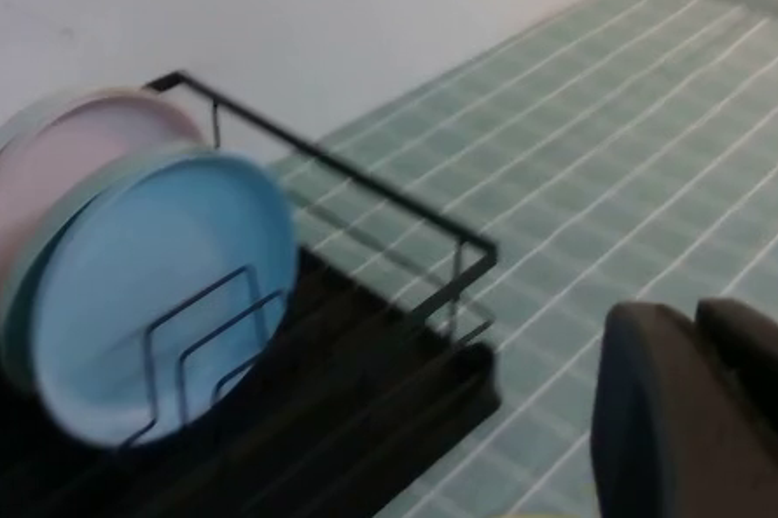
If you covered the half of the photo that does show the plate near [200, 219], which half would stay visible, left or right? right
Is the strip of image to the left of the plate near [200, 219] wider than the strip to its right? no
